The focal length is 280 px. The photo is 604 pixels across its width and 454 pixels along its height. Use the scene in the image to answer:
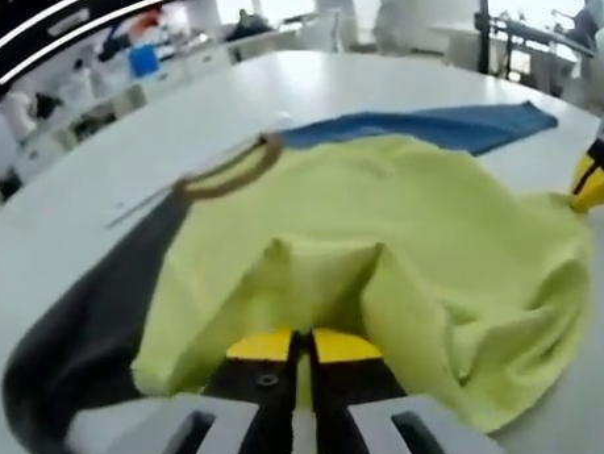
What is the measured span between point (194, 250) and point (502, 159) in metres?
0.314

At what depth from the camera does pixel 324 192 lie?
0.782 ft

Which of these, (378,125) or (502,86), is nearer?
(378,125)

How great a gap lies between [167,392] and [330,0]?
4.589m

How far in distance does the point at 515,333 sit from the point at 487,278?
43mm

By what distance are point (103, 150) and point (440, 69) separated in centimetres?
77.6

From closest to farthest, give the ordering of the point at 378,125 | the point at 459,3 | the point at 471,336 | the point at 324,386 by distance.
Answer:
the point at 324,386 < the point at 471,336 < the point at 378,125 < the point at 459,3

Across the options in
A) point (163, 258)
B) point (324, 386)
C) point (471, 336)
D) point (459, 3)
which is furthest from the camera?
point (459, 3)

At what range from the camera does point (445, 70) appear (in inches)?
19.32

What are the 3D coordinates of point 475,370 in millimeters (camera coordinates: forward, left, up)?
(114, -92, -77)

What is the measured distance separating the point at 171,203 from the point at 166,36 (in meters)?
5.750

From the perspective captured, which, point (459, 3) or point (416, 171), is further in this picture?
point (459, 3)

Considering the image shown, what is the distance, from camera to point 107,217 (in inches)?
11.18

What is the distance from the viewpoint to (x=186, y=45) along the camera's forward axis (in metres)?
4.005

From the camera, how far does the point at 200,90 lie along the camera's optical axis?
65.3 centimetres

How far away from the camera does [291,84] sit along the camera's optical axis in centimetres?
51.6

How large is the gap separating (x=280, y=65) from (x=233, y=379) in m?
0.801

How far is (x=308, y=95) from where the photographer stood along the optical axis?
447mm

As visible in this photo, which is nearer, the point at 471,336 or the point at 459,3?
the point at 471,336

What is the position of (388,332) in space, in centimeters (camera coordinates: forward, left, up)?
(11.0, -3.7, -4.5)

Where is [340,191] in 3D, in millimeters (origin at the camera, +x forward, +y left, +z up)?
(236, -32, 30)

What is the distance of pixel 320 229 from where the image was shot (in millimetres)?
208

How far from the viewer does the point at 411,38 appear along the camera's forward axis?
3.452 m
